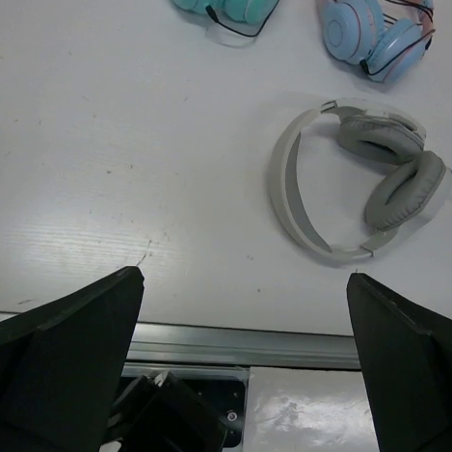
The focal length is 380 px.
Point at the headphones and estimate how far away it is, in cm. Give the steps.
Location: (358, 38)
Edge pixels: (324, 41), (430, 41)
Size in the image = 430 − 324 = 106 px
Physical size ≈ 14.6 cm
Depth = focal length × physical size ÷ size in the image = 380 × 14.6 ÷ 106 = 52.3 cm
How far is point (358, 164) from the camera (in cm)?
52.5
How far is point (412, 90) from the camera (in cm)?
57.5
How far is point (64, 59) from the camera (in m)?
0.44
